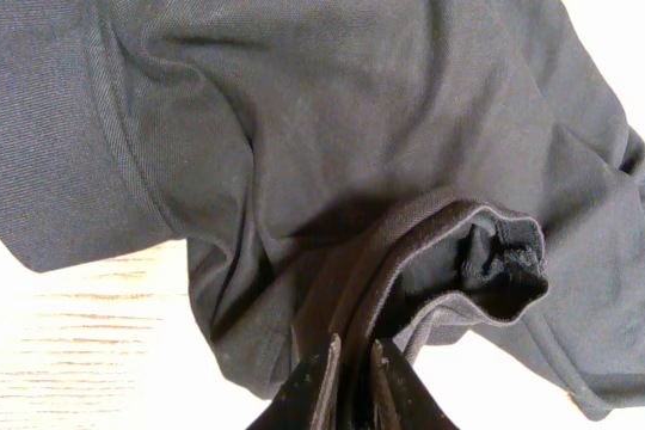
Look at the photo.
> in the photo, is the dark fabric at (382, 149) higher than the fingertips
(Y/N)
Y.
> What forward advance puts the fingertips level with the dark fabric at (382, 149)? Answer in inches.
5
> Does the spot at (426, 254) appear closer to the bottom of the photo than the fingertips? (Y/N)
N.
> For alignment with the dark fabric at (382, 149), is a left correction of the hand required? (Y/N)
N.
